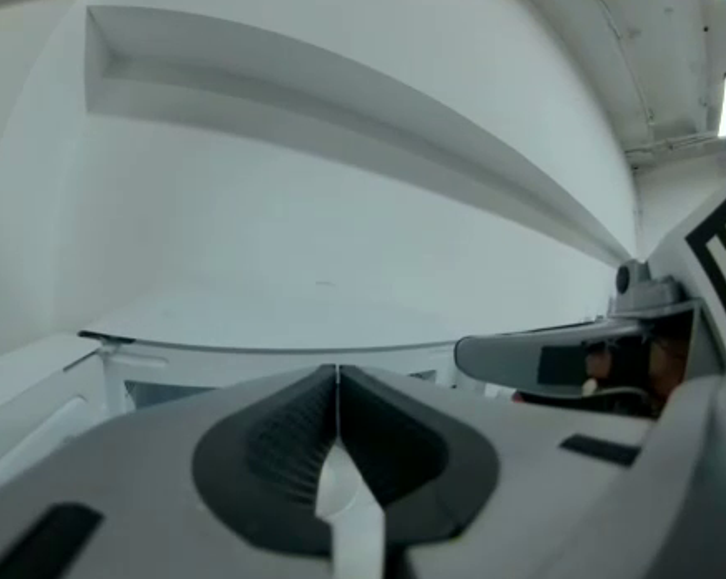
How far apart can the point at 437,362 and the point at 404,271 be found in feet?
1.35

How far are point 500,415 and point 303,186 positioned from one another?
0.53m

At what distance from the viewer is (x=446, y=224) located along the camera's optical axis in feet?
2.35

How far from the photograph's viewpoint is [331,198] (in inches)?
20.92

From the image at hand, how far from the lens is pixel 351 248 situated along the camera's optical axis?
1.875ft

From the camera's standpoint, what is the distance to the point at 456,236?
0.74 m

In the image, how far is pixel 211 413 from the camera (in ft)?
0.21

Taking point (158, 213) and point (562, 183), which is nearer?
point (158, 213)

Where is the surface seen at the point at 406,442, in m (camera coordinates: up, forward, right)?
(-0.049, 0.076, 0.014)

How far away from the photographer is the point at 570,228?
50.61 inches

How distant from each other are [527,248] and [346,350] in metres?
1.09

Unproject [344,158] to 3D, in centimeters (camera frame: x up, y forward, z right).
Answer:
(30.8, 53.4, -4.0)

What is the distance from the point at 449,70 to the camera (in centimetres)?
46.5

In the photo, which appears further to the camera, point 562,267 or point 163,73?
point 562,267

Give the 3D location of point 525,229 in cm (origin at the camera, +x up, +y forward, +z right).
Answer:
(23.6, 97.2, 70.9)

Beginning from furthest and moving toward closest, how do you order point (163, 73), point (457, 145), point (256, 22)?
point (457, 145)
point (163, 73)
point (256, 22)

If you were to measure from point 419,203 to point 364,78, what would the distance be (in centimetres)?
35.3

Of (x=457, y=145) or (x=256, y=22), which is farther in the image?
(x=457, y=145)

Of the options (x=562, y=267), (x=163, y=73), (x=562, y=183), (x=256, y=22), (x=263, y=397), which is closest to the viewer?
(x=263, y=397)

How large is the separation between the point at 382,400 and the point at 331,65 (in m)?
0.56

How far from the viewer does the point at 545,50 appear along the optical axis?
766mm

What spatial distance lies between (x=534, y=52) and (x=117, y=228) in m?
1.58

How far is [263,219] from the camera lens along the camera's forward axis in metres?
0.47
